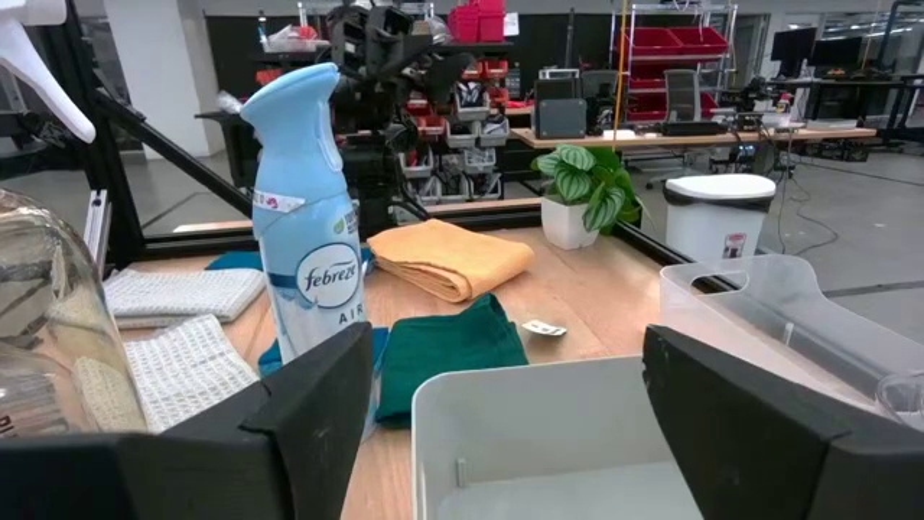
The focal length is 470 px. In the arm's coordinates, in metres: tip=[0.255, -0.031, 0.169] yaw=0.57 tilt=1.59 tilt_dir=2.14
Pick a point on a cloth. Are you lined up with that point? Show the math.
Cloth: pixel (469, 340)
Where the gripper would land, going straight down: below the image
Error right in the image ≈ -0.012 m
Error up in the image ≈ 0.275 m
Image right, in the arm's axes = (cos(yaw), sin(yaw)) = (cos(0.57), sin(0.57)) = (0.842, 0.540)
Image up, in the arm's axes = (-sin(yaw), cos(yaw)) = (-0.540, 0.842)
Move = error right × image right + error up × image up = -0.012 × (0.842, 0.540) + 0.275 × (-0.540, 0.842) = (-0.159, 0.225) m
New position = tip + move = (0.255, -0.031) + (-0.159, 0.225) = (0.096, 0.194) m
Distance to move = √((-0.159)² + 0.225²) = 0.276 m
Lined up (within 0.02 m)? 0.276 ≥ 0.02, so no
